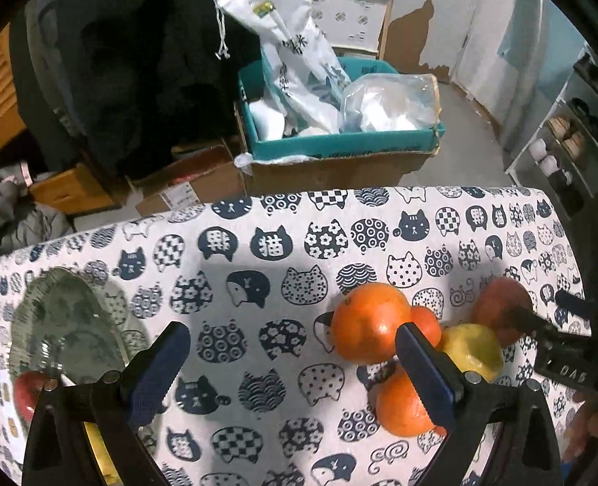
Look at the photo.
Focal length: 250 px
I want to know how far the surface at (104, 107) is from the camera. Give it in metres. It's roughly 0.268 metres from the lens.
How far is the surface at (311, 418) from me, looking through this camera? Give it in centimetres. I'd say 16.8 centimetres.
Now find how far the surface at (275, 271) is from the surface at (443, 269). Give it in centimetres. They're about 18.1 centimetres apart.
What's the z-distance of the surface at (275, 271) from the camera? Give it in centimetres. Somewhere near 22.2 centimetres.
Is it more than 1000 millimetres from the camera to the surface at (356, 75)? no
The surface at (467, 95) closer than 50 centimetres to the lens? no
